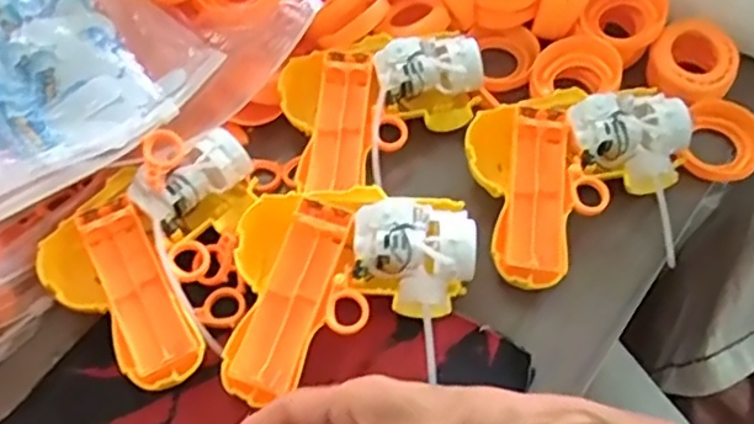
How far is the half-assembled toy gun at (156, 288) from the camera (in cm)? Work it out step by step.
Edge pixels: (204, 133), (159, 390)
Physical size ≈ 15.5 cm
Size in pixels = √((204 − 159)² + (390 − 133)²) = 261 px
Focal length ≈ 710 px
Depth = focal length × physical size ÷ size in pixels = 710 × 15.5 ÷ 261 = 42.2 cm
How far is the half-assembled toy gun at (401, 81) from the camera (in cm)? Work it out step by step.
Edge pixels: (279, 85), (483, 81)
Physical size ≈ 13.8 cm
Size in pixels = √((483 − 279)² + (85 − 81)²) = 204 px
Depth = focal length × physical size ÷ size in pixels = 710 × 13.8 ÷ 204 = 48.0 cm
